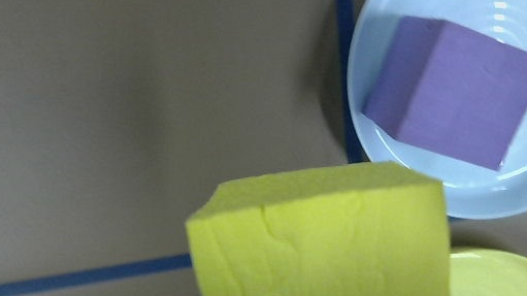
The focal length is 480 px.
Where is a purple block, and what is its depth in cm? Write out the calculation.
Location: (452, 94)
Endpoints: (384, 64), (520, 119)
Span in the image = sqrt((520 - 384)^2 + (119 - 64)^2) = 147 px
True span ≈ 7.9 cm
Distance = focal length * true span / span in the image = 480 * 7.9 / 147 = 25.8 cm
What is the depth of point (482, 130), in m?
0.24
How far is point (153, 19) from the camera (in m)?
0.27
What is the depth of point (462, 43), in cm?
23.0
